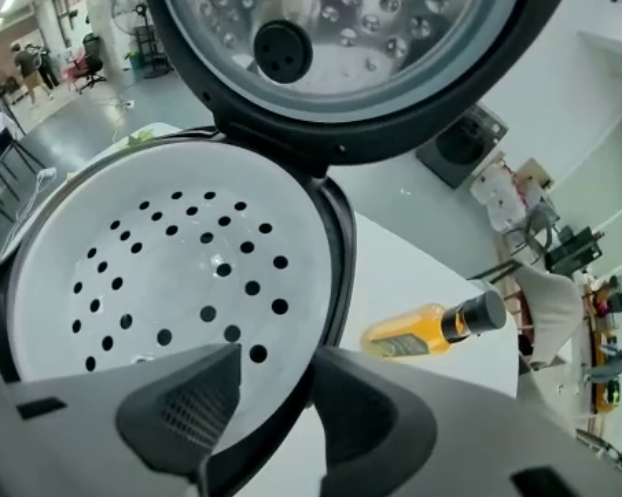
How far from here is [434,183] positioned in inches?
80.73

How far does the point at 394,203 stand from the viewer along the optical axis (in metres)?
1.710

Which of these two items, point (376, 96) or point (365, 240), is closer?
point (376, 96)

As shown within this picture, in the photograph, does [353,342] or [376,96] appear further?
[353,342]

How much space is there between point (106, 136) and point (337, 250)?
2.565 m

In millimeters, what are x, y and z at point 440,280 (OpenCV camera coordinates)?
(278, 68, 419)

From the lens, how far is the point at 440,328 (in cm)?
18.9

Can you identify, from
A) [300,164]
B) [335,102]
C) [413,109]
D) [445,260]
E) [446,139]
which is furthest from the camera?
[446,139]

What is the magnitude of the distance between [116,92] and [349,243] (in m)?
3.998

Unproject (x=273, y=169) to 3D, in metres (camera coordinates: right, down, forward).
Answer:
(-0.027, -0.059, 0.147)

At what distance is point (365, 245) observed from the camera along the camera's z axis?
0.411 meters

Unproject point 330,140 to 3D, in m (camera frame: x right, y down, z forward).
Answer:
(0.016, -0.078, 0.143)

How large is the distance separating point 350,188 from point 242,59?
161.0 centimetres

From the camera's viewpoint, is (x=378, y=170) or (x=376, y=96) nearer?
(x=376, y=96)

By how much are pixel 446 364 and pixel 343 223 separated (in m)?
0.363

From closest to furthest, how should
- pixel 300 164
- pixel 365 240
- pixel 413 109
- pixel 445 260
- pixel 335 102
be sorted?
pixel 413 109
pixel 335 102
pixel 300 164
pixel 365 240
pixel 445 260

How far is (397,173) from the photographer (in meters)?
1.935

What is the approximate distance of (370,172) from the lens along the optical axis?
1.828 metres

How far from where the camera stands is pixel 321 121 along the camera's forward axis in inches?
5.35

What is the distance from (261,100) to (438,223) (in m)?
2.009

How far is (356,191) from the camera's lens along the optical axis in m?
1.661

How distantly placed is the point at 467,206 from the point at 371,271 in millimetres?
2369

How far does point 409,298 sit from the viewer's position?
0.376m
